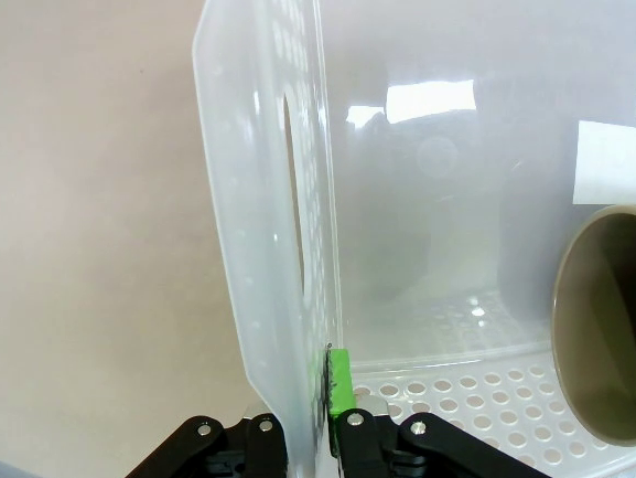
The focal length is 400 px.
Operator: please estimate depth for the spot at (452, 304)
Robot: 19.1 cm
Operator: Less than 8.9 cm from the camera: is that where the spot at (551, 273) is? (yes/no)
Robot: no
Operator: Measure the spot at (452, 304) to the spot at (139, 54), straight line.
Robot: 18.7 cm
